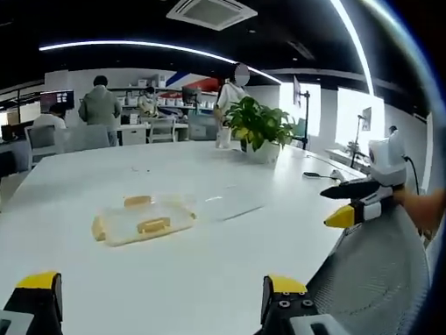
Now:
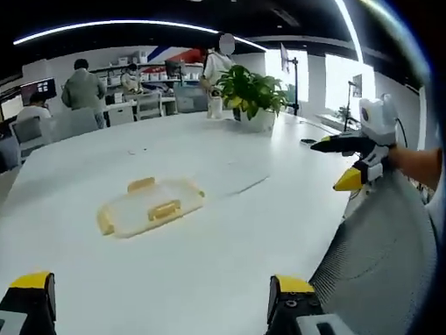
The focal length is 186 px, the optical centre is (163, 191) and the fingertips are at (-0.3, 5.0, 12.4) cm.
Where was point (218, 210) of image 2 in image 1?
[207, 232]
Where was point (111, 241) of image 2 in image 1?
[102, 248]
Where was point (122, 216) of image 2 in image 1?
[114, 225]
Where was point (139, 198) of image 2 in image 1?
[135, 214]
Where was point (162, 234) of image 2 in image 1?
[151, 247]
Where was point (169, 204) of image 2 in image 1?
[158, 221]
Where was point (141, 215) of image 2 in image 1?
[132, 228]
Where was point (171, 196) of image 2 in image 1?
[162, 214]
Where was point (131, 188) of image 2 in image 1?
[128, 204]
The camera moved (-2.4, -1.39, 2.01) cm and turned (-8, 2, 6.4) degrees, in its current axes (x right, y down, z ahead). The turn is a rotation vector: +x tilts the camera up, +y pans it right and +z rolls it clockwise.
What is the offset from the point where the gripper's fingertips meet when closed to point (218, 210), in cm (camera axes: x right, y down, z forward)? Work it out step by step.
Match in image 1: (207, 232)
Lens distortion: small
Corrected for the turn = (207, 232) rotated by (8, -2, -6.4) degrees = (202, 201)
Parallax in x = 202 - 218 = -16 px
Pixels from centre = 202 - 163 = 39 px
Depth = (focal length * move right - pixels from centre * move ahead) / parallax = (186 * (-2.4) - 39 * 2.01) / (-16) = (-446.4 - 78.39) / (-16) = -524.79 / (-16) = 32.8 cm
Right of the camera ≈ 10.1 cm
Down from the camera ≈ 3.6 cm
From the fingertips = (right, down, depth) - fingertips = (10.1, 3.6, 32.8) - (-0.3, 5.0, 12.4) = (10.4, -1.4, 20.4) cm
Between the fingers? no
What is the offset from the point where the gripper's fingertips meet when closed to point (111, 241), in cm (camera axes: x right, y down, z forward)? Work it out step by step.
Match in image 1: (102, 248)
Lens distortion: too large to triangulate
Depth by eye ≈ 27.7 cm
Right of the camera ≈ -8.2 cm
Down from the camera ≈ 7.9 cm
From the fingertips = (right, down, depth) - fingertips = (-8.2, 7.9, 27.7) - (-0.3, 5.0, 12.4) = (-7.9, 2.9, 15.3) cm
Between the fingers? no
